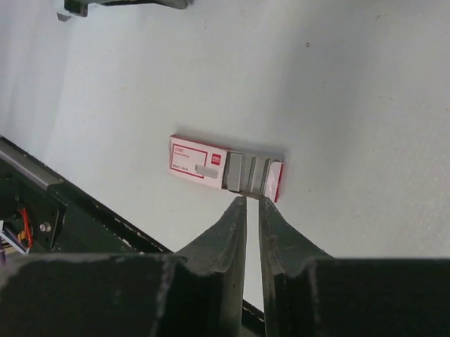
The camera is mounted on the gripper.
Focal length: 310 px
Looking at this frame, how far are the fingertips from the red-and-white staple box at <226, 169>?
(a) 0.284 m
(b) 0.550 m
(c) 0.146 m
c
